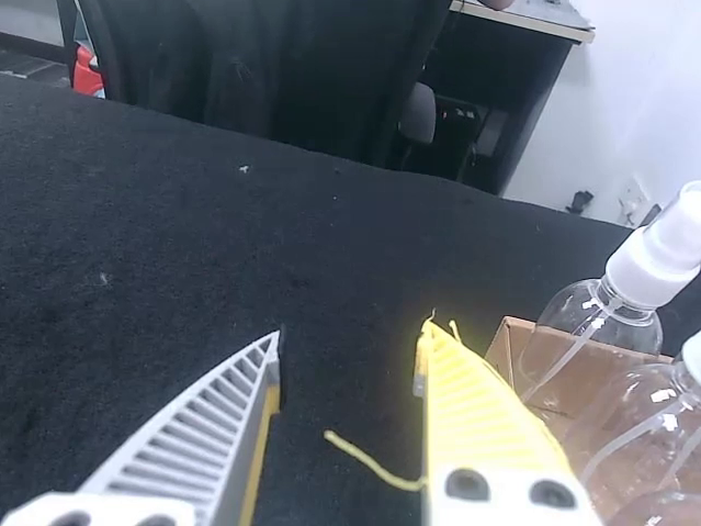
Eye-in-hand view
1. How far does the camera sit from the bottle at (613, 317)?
~174 mm
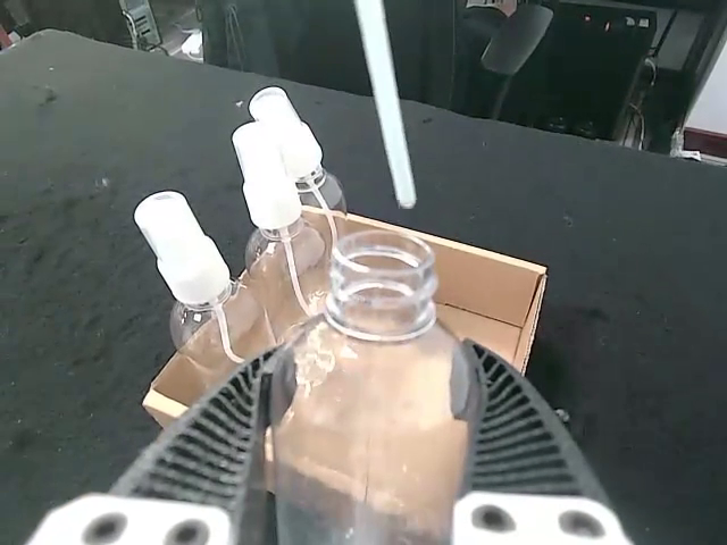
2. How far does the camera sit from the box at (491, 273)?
~278 mm
